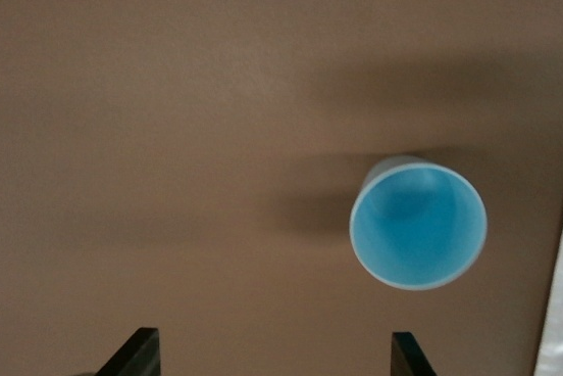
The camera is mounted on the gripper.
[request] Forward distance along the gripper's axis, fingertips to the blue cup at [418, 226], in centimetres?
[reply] around 13 centimetres
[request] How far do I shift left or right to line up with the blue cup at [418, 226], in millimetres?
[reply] right: 97 millimetres
